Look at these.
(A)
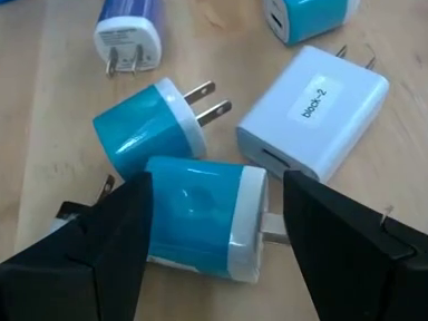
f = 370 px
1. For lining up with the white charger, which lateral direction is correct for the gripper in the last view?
right
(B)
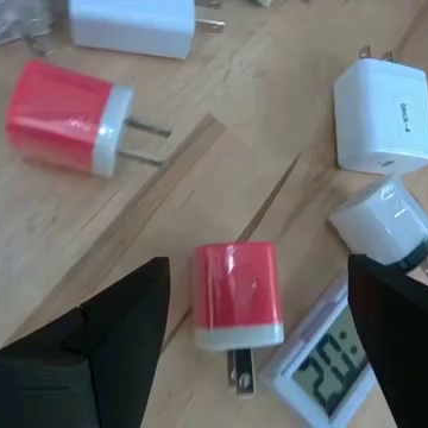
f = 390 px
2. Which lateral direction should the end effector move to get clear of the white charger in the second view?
left
